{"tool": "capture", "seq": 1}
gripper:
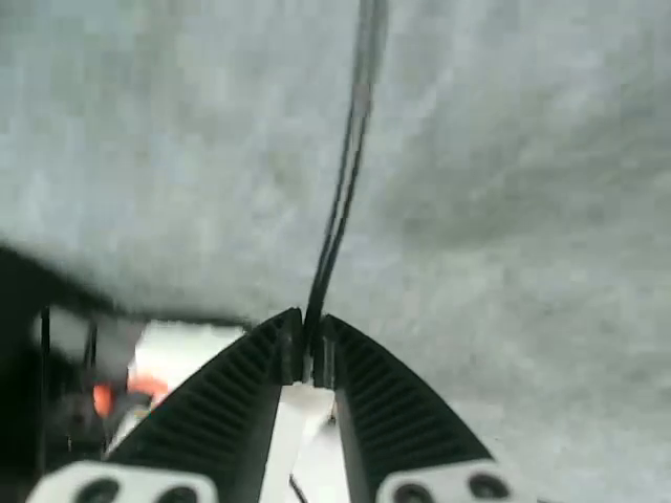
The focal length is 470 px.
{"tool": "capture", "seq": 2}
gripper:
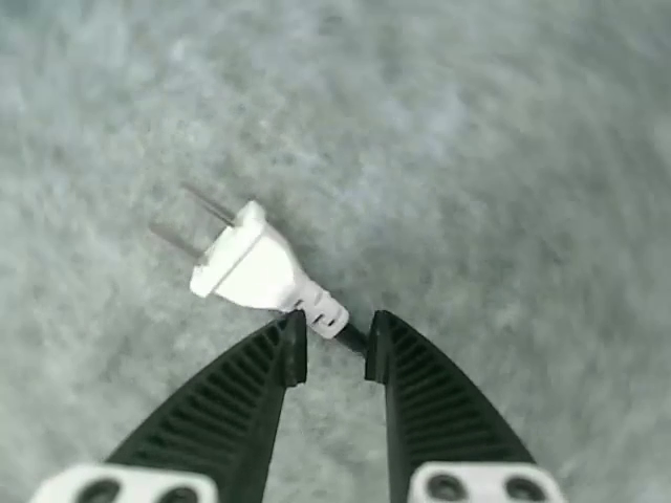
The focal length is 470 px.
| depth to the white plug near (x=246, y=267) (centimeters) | 12.0 |
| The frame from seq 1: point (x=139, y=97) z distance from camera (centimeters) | 12.7 |
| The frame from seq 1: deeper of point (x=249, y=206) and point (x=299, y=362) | point (x=249, y=206) |
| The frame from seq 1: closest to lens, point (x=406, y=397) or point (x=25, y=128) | point (x=406, y=397) |
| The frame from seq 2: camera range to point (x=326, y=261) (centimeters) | 12.9 |
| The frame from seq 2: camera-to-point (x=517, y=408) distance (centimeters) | 15.0 |
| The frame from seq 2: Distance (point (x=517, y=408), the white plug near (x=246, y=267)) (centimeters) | 9.6 |
